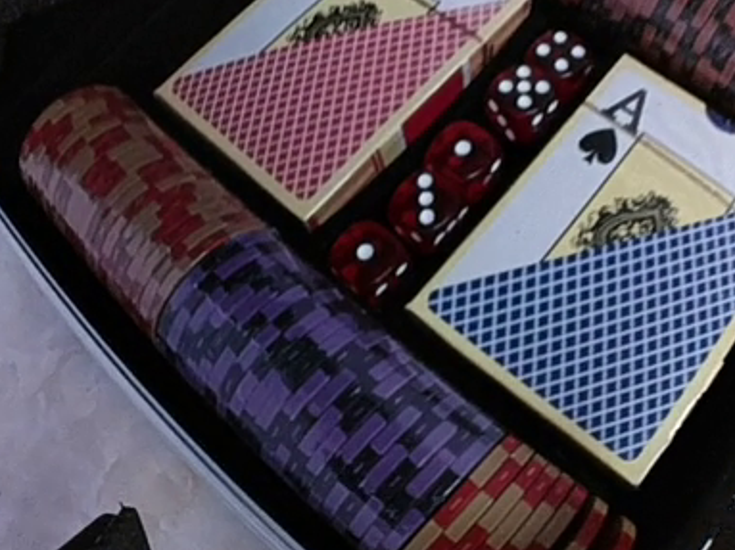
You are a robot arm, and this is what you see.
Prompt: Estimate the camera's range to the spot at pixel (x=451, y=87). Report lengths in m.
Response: About 0.173 meters.

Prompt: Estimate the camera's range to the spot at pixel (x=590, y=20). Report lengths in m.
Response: About 0.173 meters.

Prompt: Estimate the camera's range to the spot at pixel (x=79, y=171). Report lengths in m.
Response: About 0.154 meters.

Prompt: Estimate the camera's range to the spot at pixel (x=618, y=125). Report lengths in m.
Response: About 0.157 meters.

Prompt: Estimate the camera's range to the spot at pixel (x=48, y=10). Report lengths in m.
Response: About 0.170 meters.

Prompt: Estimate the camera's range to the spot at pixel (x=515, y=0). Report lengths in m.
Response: About 0.175 meters.

